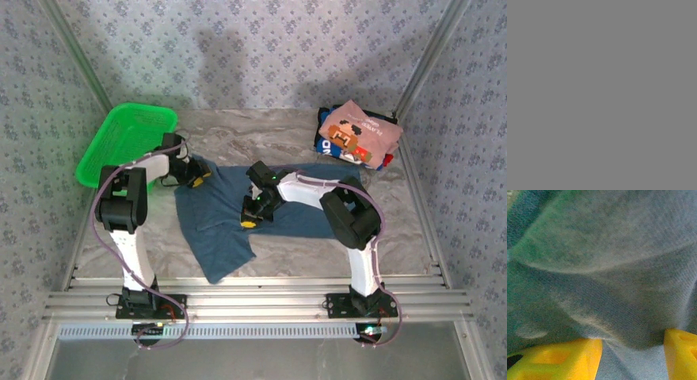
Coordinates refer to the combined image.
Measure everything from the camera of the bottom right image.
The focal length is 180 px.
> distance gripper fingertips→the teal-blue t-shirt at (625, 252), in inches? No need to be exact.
roughly 2 inches
